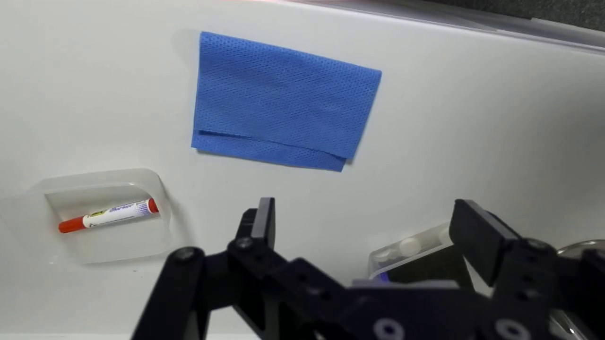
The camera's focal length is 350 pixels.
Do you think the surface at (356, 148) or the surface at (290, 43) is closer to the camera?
The surface at (290, 43).
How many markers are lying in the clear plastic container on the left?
One
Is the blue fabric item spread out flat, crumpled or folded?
Folded
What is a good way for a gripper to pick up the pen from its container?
Grip it gently across the middle of its barrel
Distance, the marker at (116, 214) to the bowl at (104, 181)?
4.3 centimeters.
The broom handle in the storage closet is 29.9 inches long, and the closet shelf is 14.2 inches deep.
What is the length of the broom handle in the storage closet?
29.9 inches
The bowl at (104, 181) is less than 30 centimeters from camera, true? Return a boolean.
False
